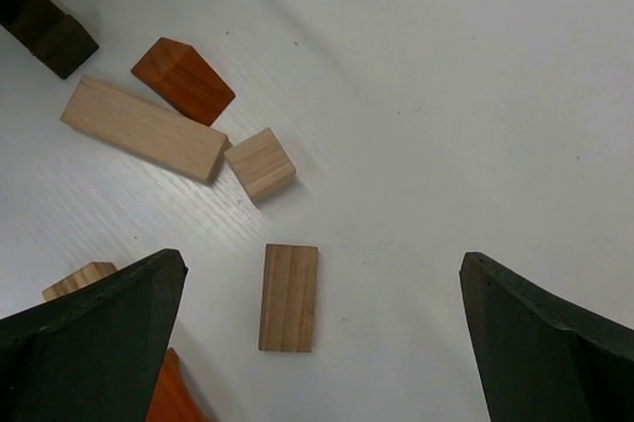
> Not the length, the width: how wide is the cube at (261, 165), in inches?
About 1.2 in across.
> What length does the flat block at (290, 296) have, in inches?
2.3 in.
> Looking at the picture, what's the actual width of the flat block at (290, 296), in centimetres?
I'd put it at 3.0 cm.
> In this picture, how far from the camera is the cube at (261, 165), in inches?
Its depth is about 10.5 in.
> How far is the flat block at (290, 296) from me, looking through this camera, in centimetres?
About 27.5 cm.
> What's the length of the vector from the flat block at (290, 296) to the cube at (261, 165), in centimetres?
About 7.5 cm apart.
